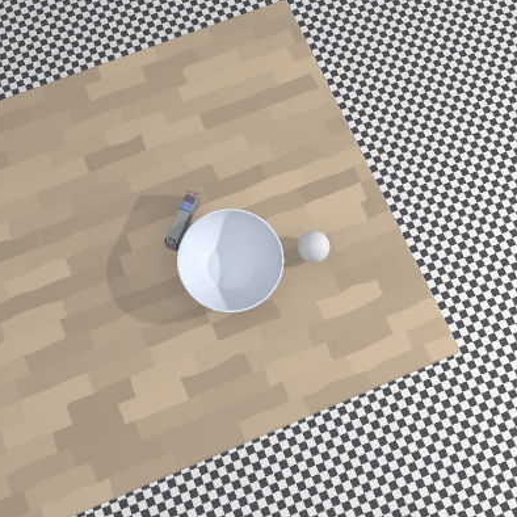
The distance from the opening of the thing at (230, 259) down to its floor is 3.8 cm.
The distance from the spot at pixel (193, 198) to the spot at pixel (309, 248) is 17.0 cm.
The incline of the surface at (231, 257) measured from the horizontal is 0 deg.
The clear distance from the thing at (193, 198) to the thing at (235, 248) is 0.9 cm.
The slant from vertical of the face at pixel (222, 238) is 61 deg.
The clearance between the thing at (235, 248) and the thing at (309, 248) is 2.5 cm.
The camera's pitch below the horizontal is 75 deg.
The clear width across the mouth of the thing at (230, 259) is 13.5 cm.
